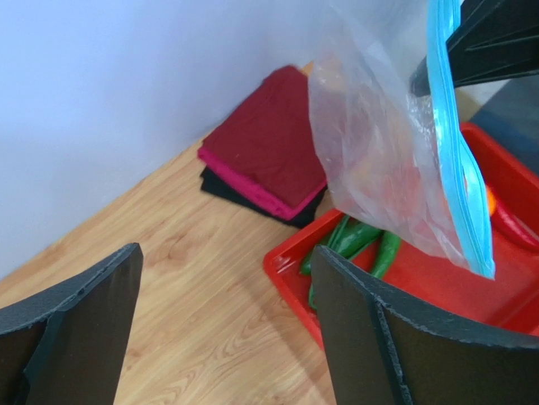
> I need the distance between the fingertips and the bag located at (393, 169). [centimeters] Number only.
20.1
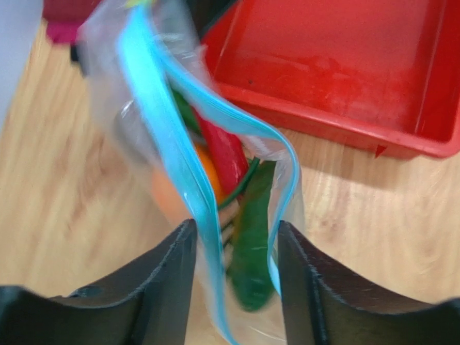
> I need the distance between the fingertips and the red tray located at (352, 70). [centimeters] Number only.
34.5
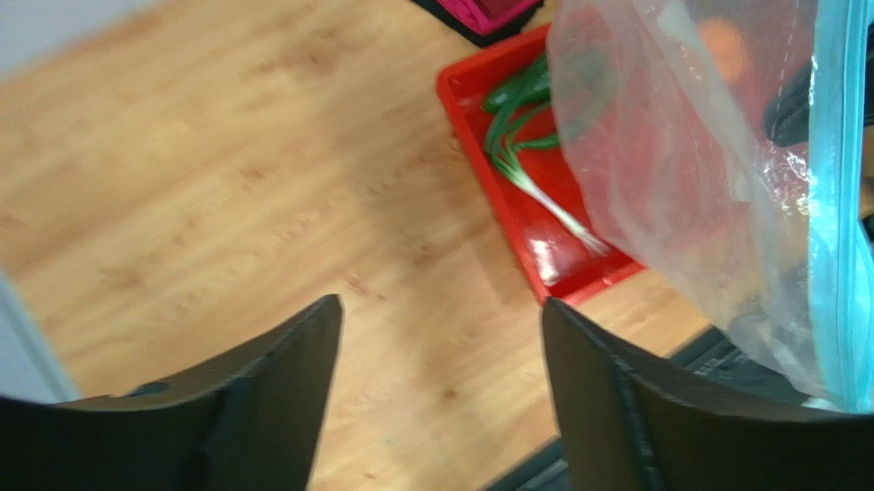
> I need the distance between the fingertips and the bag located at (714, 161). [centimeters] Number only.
13.2
